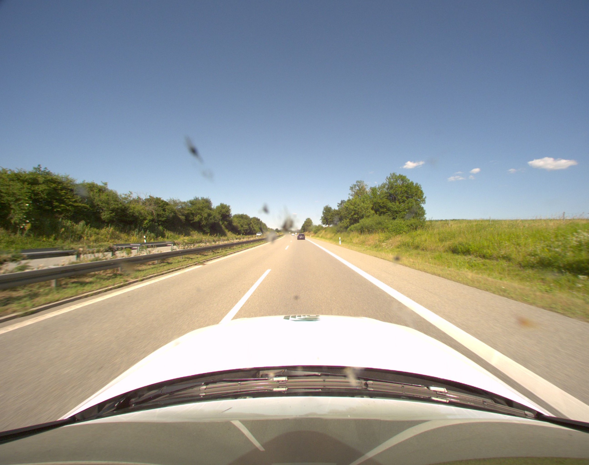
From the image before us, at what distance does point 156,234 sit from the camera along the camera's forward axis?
3570 centimetres

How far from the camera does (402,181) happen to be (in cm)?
6022

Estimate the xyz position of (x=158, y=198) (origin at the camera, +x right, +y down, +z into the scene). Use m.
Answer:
(-25.88, -5.96, 40.71)

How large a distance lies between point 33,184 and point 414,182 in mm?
67492

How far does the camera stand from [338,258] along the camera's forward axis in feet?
42.5

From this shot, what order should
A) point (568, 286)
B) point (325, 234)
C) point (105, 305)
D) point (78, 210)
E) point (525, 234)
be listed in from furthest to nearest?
point (325, 234) → point (78, 210) → point (525, 234) → point (568, 286) → point (105, 305)

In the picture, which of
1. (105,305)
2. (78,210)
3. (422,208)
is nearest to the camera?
(105,305)

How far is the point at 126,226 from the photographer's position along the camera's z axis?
3215 centimetres

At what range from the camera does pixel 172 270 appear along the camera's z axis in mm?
9225

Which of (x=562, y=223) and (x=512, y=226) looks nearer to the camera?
(x=562, y=223)

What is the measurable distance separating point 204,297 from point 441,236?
56.8 ft

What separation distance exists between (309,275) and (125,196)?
40508 millimetres

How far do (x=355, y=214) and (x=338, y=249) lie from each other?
97.5 ft

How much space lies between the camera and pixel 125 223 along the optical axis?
31.7m

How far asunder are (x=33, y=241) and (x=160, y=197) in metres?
23.0

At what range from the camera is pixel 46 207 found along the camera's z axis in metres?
22.2

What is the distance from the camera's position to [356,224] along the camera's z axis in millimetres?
42884

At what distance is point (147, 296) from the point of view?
5465mm

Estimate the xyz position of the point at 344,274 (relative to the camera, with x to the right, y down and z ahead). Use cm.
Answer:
(164, 152, 784)

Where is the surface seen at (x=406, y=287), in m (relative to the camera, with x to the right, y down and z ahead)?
(2.86, 1.48, 5.82)

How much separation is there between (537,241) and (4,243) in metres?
34.3

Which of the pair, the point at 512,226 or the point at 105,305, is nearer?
the point at 105,305

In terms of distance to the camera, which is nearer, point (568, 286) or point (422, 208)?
point (568, 286)
